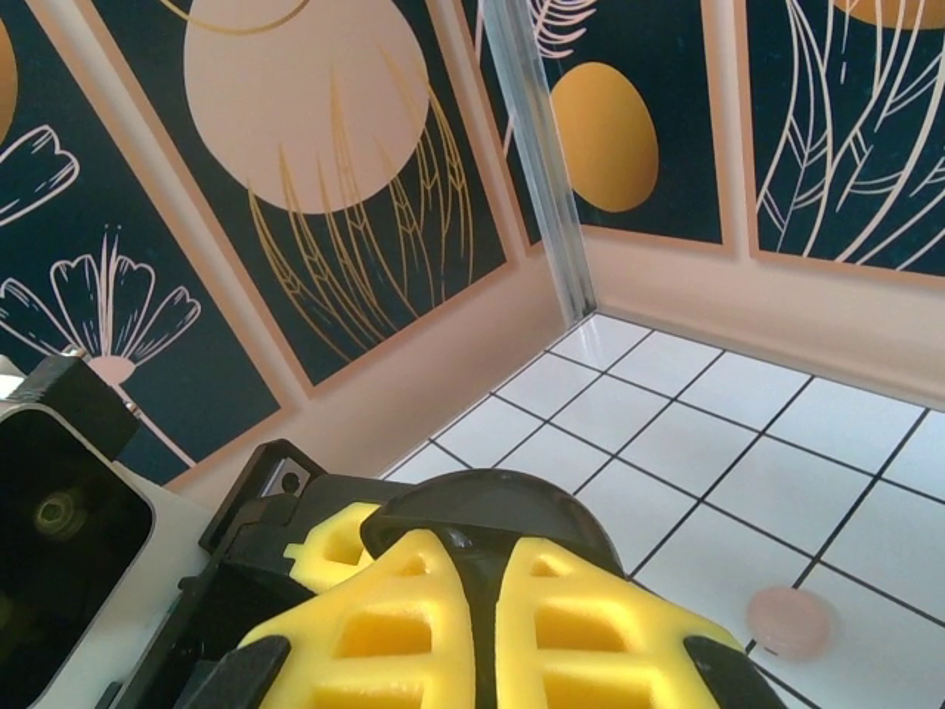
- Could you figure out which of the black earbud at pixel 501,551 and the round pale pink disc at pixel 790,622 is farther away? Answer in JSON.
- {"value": "round pale pink disc"}
